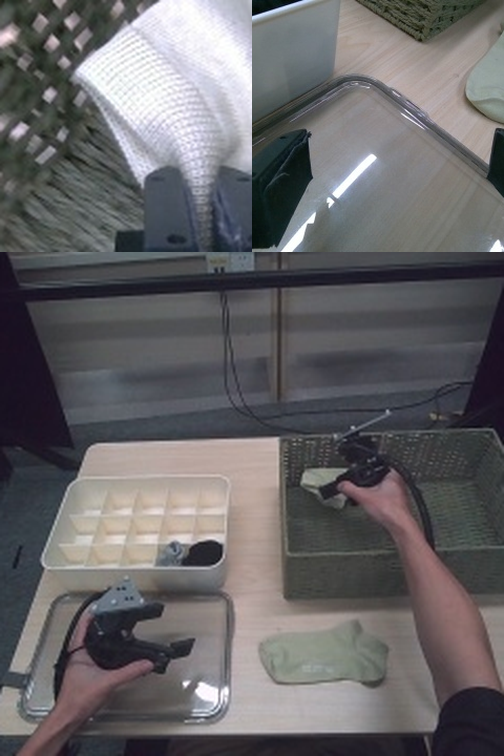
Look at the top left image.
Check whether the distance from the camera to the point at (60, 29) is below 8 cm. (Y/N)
N
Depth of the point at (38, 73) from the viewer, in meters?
~0.151 m
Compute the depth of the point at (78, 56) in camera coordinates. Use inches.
~6.4 in
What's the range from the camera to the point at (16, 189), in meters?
~0.172 m
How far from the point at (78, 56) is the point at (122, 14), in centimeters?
~2.3 cm
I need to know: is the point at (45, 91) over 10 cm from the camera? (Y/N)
Y
